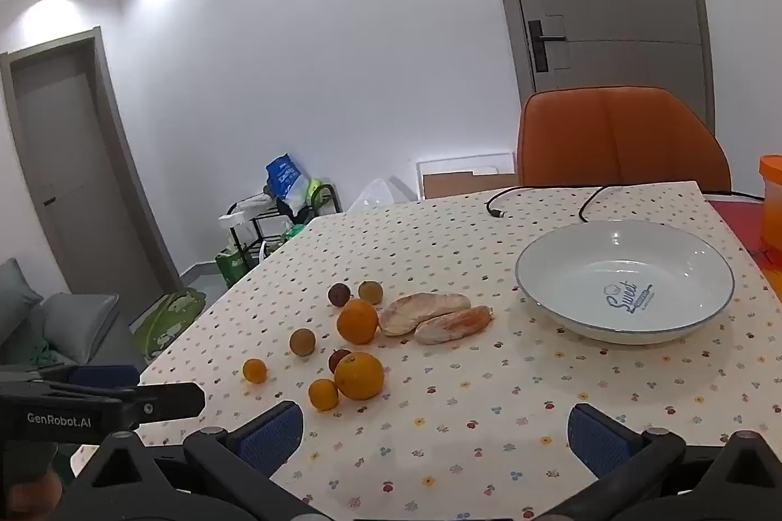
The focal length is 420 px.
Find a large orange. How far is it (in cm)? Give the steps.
Location: (358, 321)
Endpoints: (339, 314), (376, 328)
Size in pixels = √((376 − 339)² + (328 − 314)²) = 40 px
Physical size ≈ 3.7 cm
Distance from the camera = focal length × physical size / size in pixels = 420 × 3.7 / 40 = 38.9 cm
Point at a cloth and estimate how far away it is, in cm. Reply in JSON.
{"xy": [463, 434], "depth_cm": 27.7}
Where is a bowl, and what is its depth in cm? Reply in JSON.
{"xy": [617, 281], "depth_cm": 38.6}
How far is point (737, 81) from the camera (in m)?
1.088
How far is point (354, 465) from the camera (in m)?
0.266
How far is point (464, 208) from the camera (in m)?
0.654
